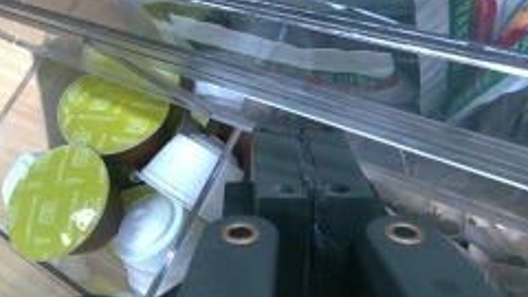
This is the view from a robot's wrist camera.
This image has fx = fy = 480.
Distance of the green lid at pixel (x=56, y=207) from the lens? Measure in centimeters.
20.7 cm
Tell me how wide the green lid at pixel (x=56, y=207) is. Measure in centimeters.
5.3 cm
